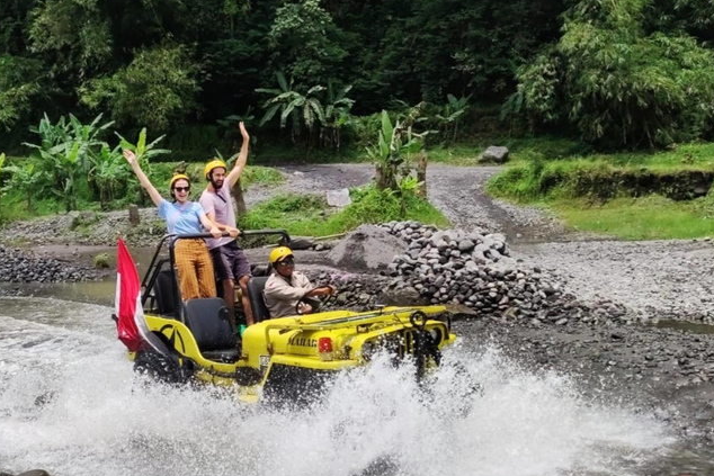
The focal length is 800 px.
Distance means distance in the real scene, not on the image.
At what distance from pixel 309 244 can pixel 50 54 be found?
22.9m

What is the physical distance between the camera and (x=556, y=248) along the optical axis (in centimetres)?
1750

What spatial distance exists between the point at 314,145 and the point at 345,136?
1.38m

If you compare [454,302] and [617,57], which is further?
[617,57]

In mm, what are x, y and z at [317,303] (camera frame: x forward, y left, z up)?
(7232, 362, -591)

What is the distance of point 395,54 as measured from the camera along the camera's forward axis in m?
34.9

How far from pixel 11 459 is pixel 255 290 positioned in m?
2.50

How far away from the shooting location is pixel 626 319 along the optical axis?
11272mm

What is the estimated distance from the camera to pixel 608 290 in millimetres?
12766

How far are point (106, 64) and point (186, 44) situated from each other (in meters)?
3.53

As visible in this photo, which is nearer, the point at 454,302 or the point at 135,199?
the point at 454,302

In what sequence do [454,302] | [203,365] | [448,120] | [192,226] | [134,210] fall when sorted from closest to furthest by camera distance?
1. [203,365]
2. [192,226]
3. [454,302]
4. [134,210]
5. [448,120]

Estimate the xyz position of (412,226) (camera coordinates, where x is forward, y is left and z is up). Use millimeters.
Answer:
(14989, -1040, 209)

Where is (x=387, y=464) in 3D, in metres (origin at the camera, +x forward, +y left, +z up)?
(5.95, -0.23, -1.69)

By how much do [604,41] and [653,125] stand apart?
3108 millimetres

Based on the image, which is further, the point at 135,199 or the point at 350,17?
the point at 350,17

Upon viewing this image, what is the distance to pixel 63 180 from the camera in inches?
988

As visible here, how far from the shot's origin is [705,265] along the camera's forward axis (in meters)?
14.0

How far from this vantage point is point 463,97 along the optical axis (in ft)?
110

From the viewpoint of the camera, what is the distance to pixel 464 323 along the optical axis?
38.2 feet

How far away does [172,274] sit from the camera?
762 cm

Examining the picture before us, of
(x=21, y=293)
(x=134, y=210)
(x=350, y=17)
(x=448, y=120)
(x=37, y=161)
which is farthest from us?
(x=350, y=17)

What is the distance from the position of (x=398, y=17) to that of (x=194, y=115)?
34.2 ft
